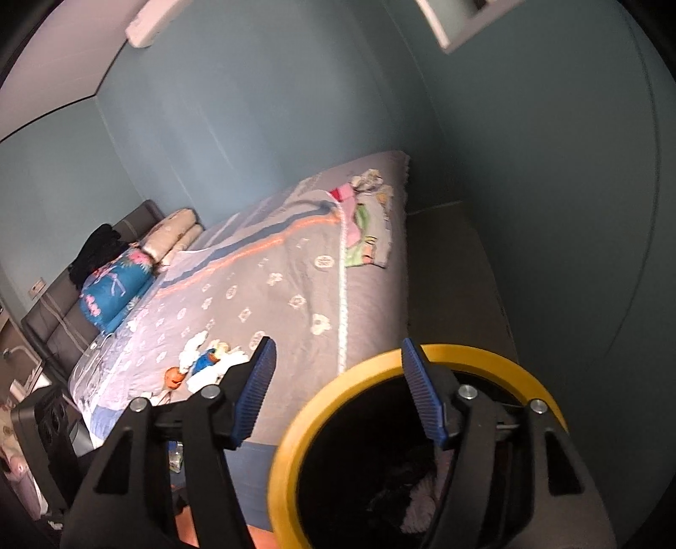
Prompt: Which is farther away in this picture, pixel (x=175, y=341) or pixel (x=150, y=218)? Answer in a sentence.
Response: The more distant is pixel (x=150, y=218).

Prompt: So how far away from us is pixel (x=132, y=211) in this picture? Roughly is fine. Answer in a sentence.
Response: It's 6 feet away.

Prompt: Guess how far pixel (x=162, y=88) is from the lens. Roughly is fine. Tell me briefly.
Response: 4 feet, roughly.

